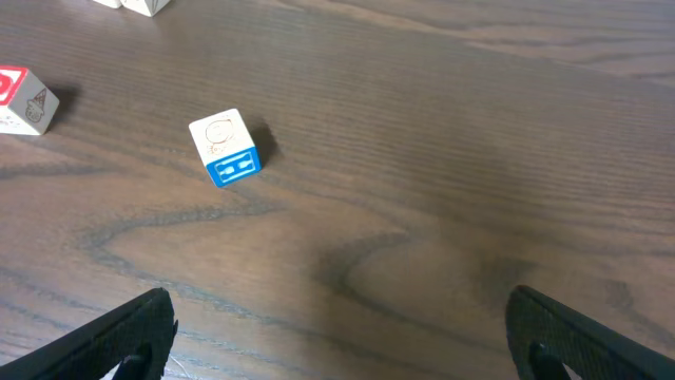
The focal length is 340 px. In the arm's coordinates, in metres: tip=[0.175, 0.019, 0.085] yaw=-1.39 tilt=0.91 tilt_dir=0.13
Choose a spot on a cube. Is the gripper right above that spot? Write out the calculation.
Cube: pixel (29, 103)
Going straight down, the gripper lands at: (322, 338)
Error right in the image ~ -0.187 m
Error up in the image ~ 0.129 m
Image right, in the arm's axes = (cos(yaw), sin(yaw)) = (cos(-1.39), sin(-1.39)) = (0.180, -0.984)
Image up, in the arm's axes = (-sin(yaw), cos(yaw)) = (0.984, 0.180)
Move = error right * image right + error up * image up = -0.187 * (0.180, -0.984) + 0.129 * (0.984, 0.180) = (0.093, 0.207) m
New position = tip + move = (0.175, 0.019) + (0.093, 0.207) = (0.268, 0.226) m
Distance to move = sqrt(0.093**2 + 0.207**2) = 0.227 m
Lined up (within 0.02 m)? 0.227 >= 0.02, so no
